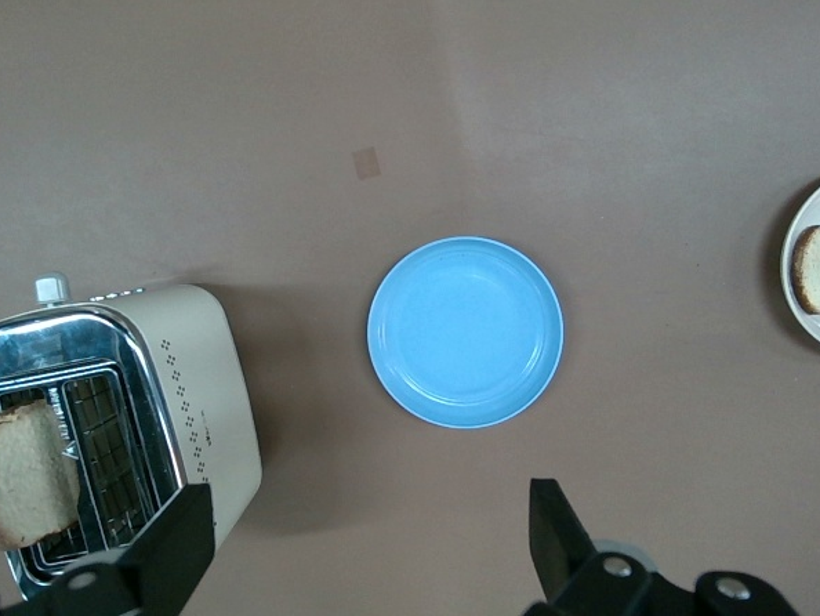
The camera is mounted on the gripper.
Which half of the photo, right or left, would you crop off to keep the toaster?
right

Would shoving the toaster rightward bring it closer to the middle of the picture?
yes

